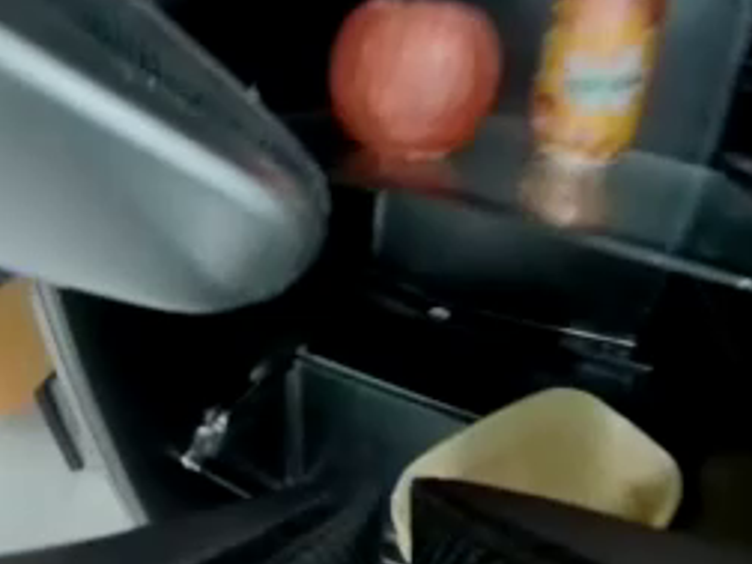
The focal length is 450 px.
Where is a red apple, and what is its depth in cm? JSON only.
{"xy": [416, 79], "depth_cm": 17.3}
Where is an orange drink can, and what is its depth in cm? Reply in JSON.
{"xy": [595, 55], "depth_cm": 19.8}
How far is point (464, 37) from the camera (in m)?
0.176
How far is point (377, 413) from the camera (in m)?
0.332
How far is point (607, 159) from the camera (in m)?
0.230
